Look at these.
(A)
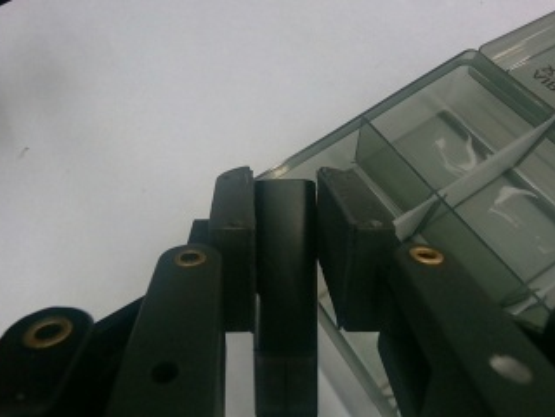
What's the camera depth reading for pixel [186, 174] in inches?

around 8.4 inches

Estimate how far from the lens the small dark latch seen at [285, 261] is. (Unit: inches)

around 3.7 inches

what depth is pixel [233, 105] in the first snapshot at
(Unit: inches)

around 9.1 inches

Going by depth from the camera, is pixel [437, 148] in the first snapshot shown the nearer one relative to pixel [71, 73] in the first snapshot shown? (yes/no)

yes

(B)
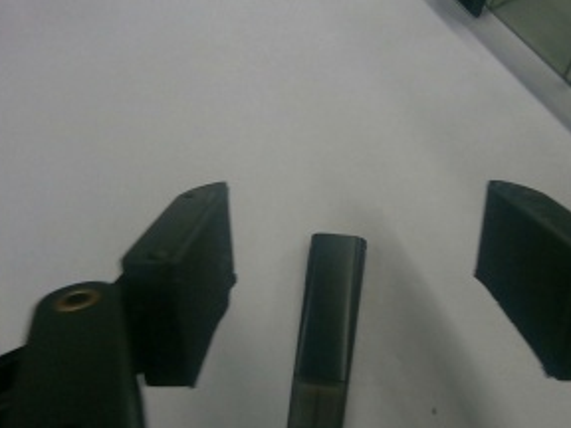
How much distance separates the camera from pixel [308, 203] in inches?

around 6.1 inches

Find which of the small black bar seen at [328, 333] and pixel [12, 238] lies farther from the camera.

pixel [12, 238]

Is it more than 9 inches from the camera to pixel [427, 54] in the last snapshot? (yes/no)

no

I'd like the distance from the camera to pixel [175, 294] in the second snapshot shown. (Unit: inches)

around 2.8 inches

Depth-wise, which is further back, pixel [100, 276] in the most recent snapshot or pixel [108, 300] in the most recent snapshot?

pixel [100, 276] in the most recent snapshot

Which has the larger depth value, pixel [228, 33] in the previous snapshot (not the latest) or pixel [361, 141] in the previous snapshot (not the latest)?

pixel [228, 33] in the previous snapshot (not the latest)

